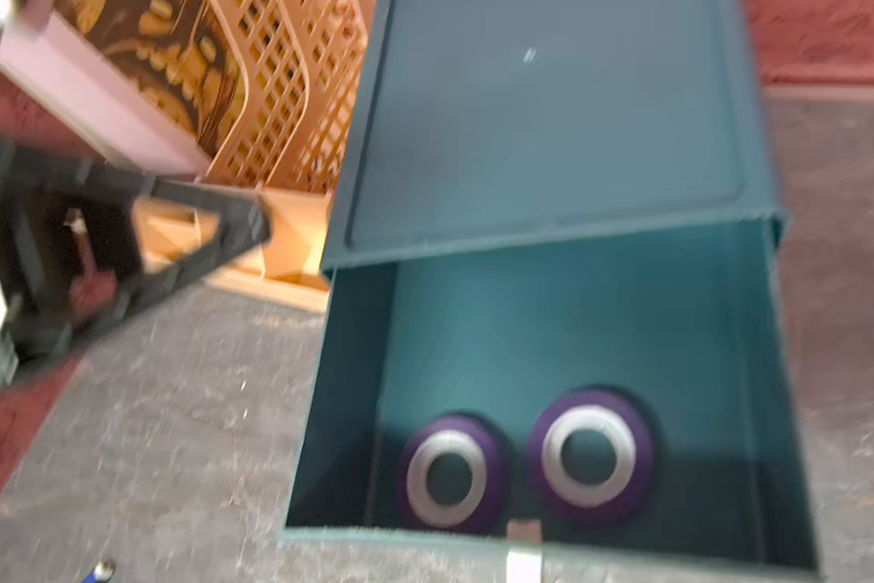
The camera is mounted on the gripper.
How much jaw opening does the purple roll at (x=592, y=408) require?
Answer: 55 mm
